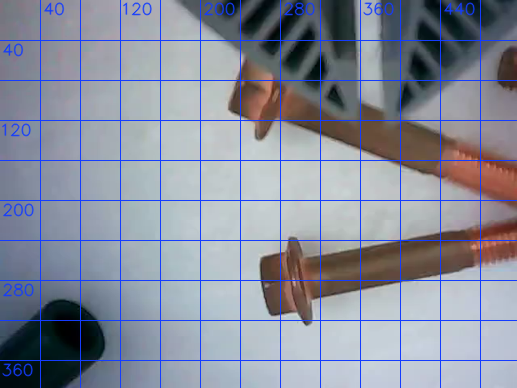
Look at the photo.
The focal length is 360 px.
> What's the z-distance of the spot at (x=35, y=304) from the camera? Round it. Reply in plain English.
Relative to the camera, the spot at (x=35, y=304) sits at a depth of 7 inches.
